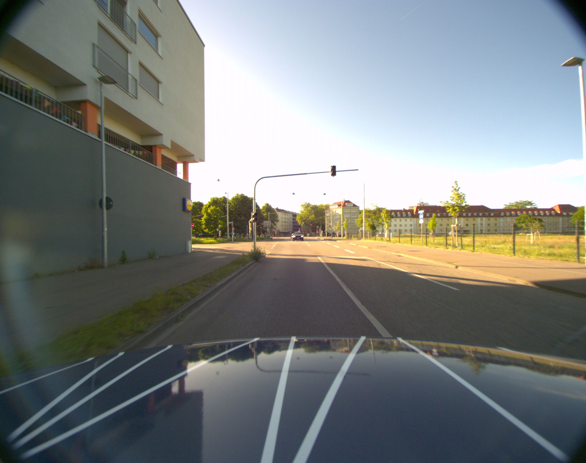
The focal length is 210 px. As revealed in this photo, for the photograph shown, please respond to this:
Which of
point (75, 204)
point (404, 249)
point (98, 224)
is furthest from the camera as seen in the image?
point (404, 249)

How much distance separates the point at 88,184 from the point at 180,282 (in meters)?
6.24

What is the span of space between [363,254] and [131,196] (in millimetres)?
14993

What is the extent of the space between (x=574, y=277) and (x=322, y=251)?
42.3 feet

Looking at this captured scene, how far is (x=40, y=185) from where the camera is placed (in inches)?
274

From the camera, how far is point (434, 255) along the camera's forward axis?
13.7 metres

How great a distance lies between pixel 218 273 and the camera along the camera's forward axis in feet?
27.5

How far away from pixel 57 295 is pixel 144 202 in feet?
24.3

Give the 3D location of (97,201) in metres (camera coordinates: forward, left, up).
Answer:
(8.91, 8.51, 1.37)

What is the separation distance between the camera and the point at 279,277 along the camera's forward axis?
7830 millimetres

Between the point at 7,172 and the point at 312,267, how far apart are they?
34.8 ft

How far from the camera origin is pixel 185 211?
15.4 m

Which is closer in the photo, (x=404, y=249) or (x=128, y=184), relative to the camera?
(x=128, y=184)

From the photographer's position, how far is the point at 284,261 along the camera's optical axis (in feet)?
39.9

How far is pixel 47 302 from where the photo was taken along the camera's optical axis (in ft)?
16.1

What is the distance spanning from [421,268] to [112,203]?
588 inches

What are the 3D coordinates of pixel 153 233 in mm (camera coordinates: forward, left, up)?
(12374, 8454, 12)

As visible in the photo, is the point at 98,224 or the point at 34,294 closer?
the point at 34,294

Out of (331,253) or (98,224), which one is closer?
(98,224)

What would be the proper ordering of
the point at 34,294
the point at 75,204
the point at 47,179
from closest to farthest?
the point at 34,294 → the point at 47,179 → the point at 75,204

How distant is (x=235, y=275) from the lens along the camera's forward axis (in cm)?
798

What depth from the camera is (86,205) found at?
8470mm

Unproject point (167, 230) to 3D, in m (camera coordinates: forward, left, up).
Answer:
(13.62, 8.40, 0.24)
